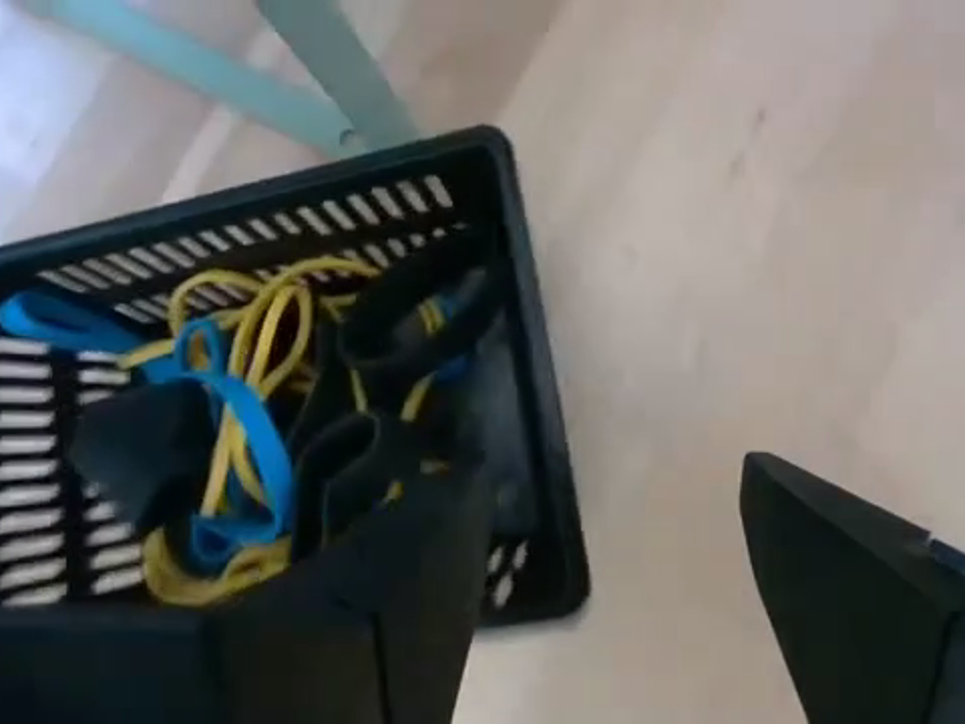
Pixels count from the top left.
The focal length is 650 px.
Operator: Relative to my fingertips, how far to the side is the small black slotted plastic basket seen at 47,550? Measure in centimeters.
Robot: 14.9 cm to the left
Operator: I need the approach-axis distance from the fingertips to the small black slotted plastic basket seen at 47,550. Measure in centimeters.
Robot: ~5.2 cm
